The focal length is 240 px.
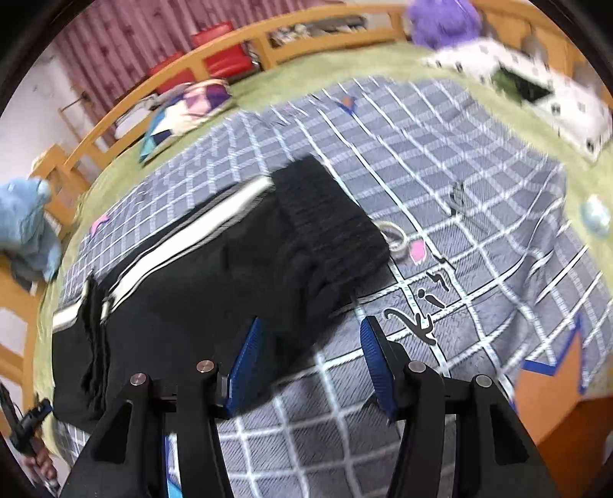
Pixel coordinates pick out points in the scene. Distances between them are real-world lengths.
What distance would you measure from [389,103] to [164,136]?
2.078 feet

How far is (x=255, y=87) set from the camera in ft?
2.094

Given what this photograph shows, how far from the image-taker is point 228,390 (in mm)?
65

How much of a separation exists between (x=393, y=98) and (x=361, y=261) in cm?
32.7

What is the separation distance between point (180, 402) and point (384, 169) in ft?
0.957

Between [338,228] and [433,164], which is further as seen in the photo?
[433,164]

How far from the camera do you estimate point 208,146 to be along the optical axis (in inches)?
17.16

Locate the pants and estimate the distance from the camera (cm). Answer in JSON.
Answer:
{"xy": [214, 276], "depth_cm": 21.5}

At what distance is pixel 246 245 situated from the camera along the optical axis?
0.720 ft

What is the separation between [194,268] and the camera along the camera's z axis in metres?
0.229

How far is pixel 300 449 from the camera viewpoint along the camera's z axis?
0.137 m

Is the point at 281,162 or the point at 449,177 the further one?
the point at 281,162

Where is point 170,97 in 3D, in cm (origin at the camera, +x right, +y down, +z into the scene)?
(-105.8, -123.7, 123.4)

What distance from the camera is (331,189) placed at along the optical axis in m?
0.196

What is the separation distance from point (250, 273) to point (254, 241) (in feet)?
0.103

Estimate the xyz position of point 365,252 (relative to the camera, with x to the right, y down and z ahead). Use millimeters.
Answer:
(40, -6, 170)

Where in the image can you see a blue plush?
(22, 219)

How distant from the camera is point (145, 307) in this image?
0.745 ft

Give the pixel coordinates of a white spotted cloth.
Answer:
[578, 116]

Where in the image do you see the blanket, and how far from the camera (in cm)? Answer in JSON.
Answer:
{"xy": [460, 214], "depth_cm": 20.4}

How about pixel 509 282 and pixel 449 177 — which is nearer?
pixel 509 282

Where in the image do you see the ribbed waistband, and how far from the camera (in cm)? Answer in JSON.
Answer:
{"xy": [329, 226], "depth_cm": 18.0}
